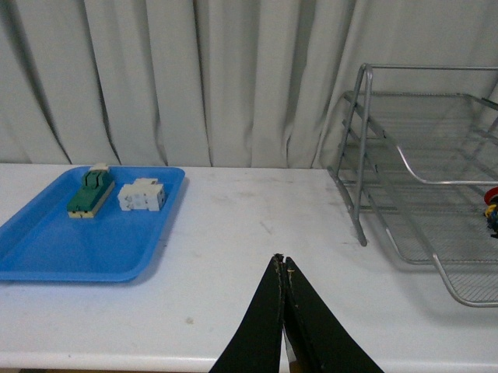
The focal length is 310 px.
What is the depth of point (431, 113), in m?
0.639
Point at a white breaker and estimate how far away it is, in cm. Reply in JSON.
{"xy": [141, 194], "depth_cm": 57.7}
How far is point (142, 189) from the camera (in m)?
0.588
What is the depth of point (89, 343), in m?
0.361
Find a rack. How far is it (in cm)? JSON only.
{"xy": [405, 163], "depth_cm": 39.4}
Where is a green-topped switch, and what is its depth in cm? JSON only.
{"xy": [91, 191], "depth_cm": 59.4}
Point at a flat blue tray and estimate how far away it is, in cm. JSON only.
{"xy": [47, 249], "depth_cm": 50.1}
